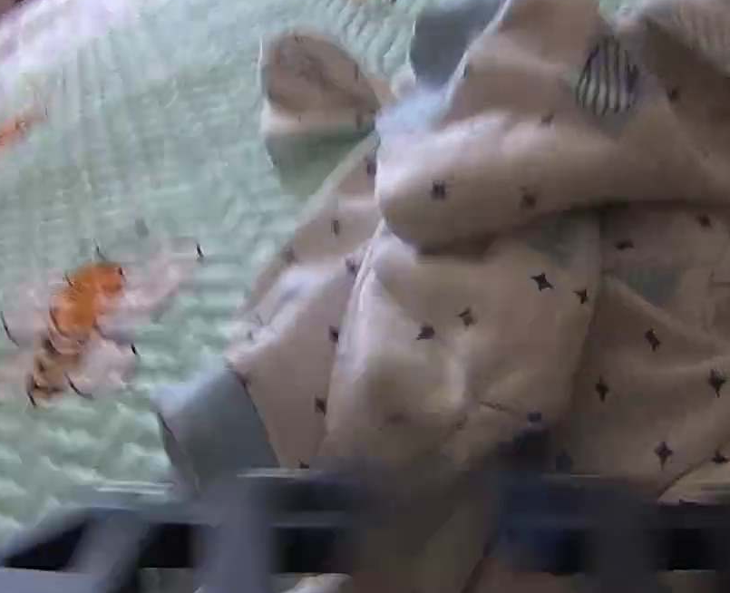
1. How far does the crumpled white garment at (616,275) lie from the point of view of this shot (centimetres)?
14.4 cm
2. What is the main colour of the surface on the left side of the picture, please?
The surface is mainly pale green.
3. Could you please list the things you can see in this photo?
I can see a crumpled beige garment with a dark star print, a pale green textured cloth with orange printed figures, and a dark slotted object along the bottom edge.
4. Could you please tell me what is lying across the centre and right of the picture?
It is a crumpled piece of clothing.
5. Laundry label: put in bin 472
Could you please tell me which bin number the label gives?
The label gives bin 472.
